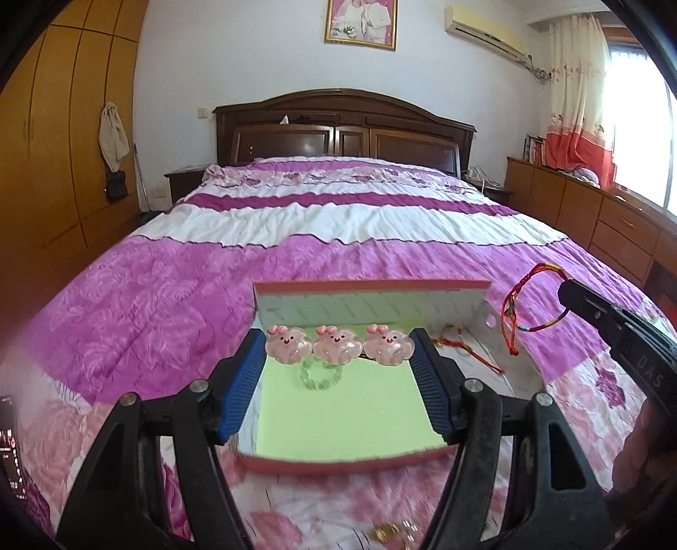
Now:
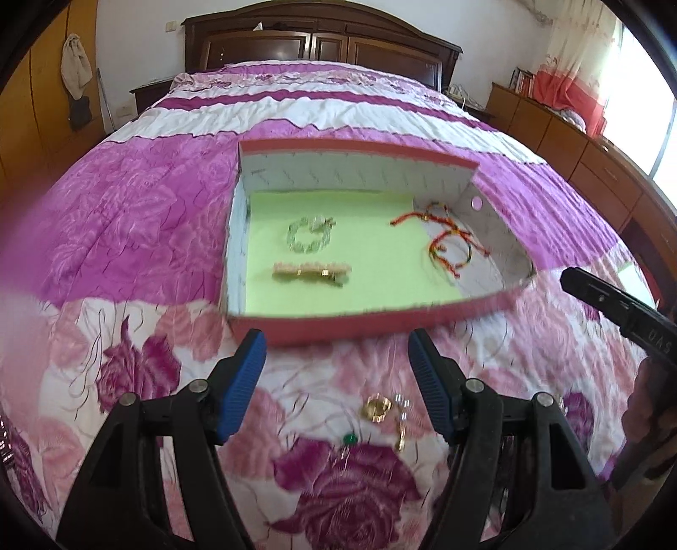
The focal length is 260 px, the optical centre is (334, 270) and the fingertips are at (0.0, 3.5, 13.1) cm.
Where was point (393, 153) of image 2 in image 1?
[402, 288]
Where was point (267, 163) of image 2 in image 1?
[281, 303]
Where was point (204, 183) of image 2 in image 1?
[232, 309]
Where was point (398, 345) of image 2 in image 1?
[411, 478]
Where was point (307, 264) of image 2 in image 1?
[318, 402]
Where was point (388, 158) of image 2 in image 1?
[398, 292]
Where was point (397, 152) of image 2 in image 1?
[407, 286]
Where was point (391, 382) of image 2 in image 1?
[401, 510]
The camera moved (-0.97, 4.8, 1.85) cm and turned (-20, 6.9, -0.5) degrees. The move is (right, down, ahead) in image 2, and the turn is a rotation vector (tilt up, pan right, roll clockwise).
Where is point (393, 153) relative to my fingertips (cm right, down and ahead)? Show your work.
Match in image 1: (402, 288)
Lens distortion: too large to triangulate
Depth ~ 24.5 cm
Right of the camera ~ 6.1 cm
Down from the camera ~ -12.1 cm
Offset = (right, down, depth) - fingertips = (6.1, -12.1, 24.5) - (0.0, 3.5, 13.1) = (6.1, -15.6, 11.4) cm
If I closed now, would that point be between the fingertips? no
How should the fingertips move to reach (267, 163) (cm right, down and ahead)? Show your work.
Match in image 1: (281, 303)
Lens distortion: too large to triangulate
Depth ~ 23.0 cm
Right of the camera ~ -6.4 cm
Down from the camera ~ -10.4 cm
Offset = (right, down, depth) - fingertips = (-6.4, -10.4, 23.0) - (0.0, 3.5, 13.1) = (-6.4, -13.9, 9.9) cm
If I closed now, would that point be between the fingertips? no
